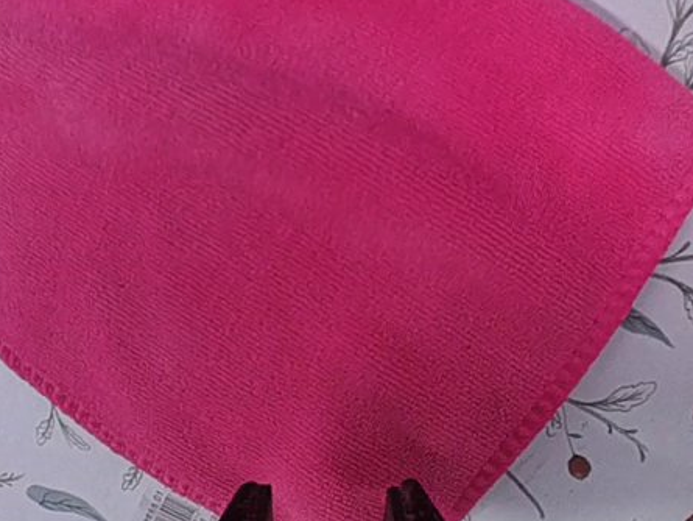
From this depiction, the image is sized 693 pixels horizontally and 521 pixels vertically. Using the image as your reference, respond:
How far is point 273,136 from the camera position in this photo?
0.11m

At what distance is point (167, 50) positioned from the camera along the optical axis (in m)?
0.11

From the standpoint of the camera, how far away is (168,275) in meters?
0.12

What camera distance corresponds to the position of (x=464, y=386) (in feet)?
0.38

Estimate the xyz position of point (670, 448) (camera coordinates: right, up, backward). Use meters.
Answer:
(0.087, -0.051, -0.119)

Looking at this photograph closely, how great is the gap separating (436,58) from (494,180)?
0.096 feet

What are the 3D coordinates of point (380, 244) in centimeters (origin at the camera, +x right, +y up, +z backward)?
(0.7, 0.4, -11.4)

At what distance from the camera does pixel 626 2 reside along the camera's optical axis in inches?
4.13

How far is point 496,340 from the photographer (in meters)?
0.12

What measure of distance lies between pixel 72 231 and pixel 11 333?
0.119ft

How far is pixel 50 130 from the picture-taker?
0.12 metres

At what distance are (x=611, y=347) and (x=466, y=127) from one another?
6.3 centimetres

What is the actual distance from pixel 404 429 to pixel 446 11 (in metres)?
0.10

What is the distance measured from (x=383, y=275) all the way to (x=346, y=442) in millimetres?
40

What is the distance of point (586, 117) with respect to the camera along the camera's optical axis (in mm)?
108

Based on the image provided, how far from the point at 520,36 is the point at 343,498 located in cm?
11.5

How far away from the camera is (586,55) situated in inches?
4.16

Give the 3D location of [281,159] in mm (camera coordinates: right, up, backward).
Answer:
(-14, 22, -113)
